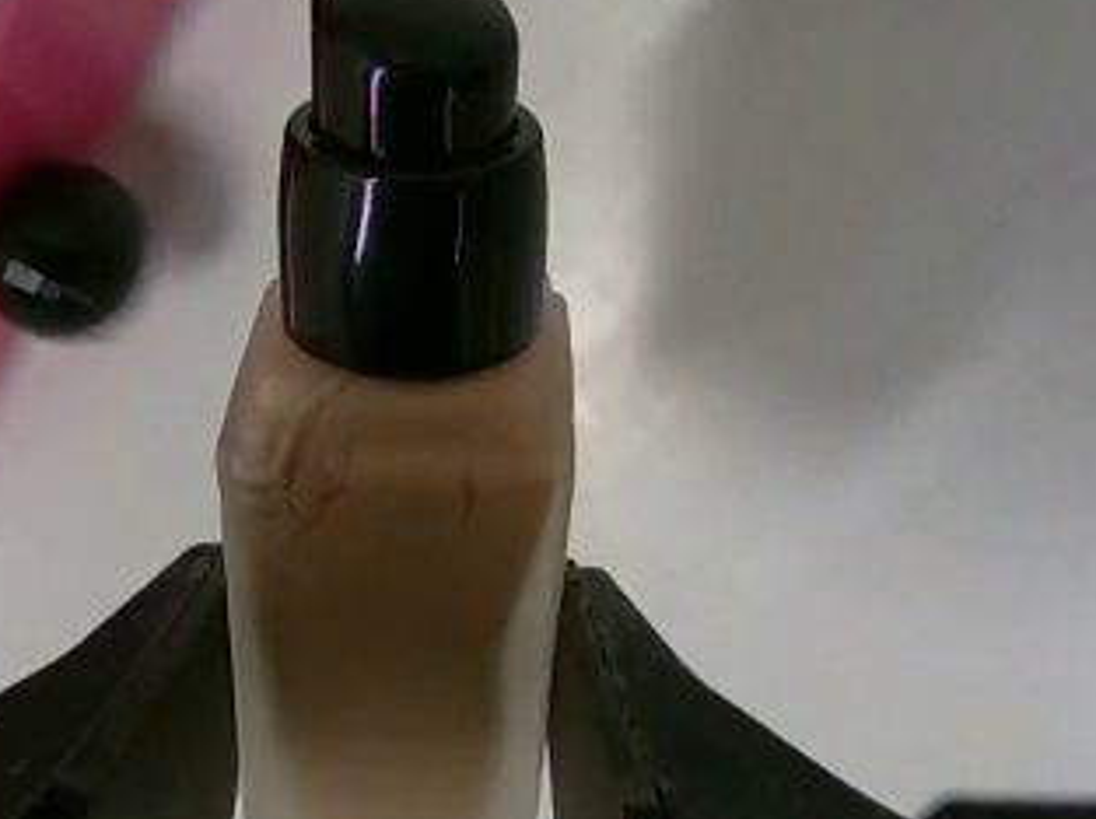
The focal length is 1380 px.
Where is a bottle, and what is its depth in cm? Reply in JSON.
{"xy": [400, 414], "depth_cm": 11.8}
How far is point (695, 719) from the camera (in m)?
0.098
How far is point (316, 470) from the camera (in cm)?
11.9
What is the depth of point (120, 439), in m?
0.273
